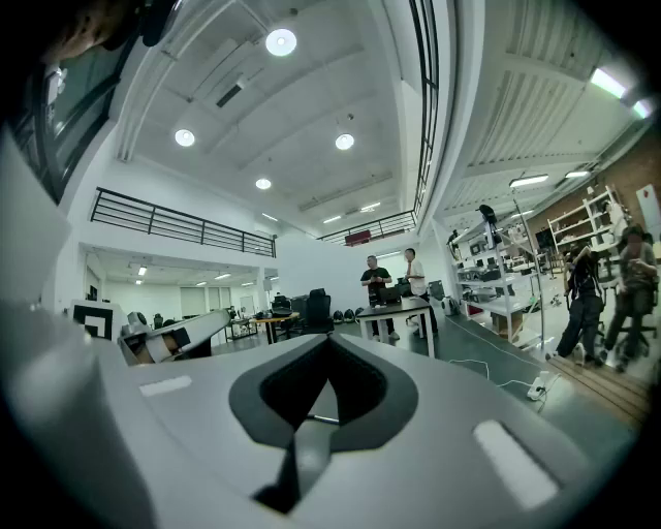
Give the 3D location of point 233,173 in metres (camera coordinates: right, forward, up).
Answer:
(-3.706, 4.999, 3.281)

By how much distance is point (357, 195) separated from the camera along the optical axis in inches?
311.89

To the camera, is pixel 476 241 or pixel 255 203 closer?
pixel 476 241

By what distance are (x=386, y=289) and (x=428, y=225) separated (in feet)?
9.64

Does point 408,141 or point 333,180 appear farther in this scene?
point 333,180

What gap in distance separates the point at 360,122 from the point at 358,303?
5.64m

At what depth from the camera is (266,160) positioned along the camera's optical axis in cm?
491.5

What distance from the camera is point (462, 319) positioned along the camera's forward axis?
2440 millimetres

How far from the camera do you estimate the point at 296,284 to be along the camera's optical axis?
215.75 inches

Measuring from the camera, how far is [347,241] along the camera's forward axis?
6727 millimetres

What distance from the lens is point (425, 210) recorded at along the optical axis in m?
3.54

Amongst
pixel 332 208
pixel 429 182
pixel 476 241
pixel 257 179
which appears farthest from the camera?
pixel 332 208

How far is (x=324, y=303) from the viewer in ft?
9.83

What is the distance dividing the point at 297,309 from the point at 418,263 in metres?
3.70

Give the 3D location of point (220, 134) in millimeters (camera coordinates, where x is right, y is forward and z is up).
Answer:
(-3347, 3408, 3763)

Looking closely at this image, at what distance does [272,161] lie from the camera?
5029mm

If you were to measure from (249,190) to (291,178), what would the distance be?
6.016 feet

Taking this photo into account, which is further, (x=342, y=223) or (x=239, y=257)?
(x=342, y=223)

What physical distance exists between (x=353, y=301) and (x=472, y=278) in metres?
3.22

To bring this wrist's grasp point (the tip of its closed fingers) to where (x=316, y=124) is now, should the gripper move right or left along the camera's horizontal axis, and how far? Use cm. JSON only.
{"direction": "left", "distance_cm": 43.0}

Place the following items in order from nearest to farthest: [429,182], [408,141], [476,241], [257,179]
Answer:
[476,241] → [429,182] → [408,141] → [257,179]

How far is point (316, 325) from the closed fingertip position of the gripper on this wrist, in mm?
2971

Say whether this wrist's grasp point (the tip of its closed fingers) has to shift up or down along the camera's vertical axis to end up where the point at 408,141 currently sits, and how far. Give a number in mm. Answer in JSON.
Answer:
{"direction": "up", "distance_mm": 3656}

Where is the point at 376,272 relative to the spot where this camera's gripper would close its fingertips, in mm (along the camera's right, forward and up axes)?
(885, 2843, -206)

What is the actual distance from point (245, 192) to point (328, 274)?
4.66 meters

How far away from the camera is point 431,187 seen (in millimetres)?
2579

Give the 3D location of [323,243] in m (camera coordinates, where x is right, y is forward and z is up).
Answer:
(-0.248, 5.399, 0.540)
